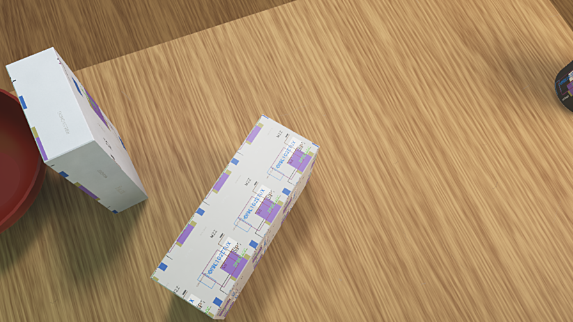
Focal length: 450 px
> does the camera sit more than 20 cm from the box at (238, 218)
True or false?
true
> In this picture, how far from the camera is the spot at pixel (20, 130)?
48.0 cm
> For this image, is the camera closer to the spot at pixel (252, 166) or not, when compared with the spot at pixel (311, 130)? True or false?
true
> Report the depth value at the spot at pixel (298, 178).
39.3 cm
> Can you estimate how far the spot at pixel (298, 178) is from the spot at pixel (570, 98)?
36.1 cm
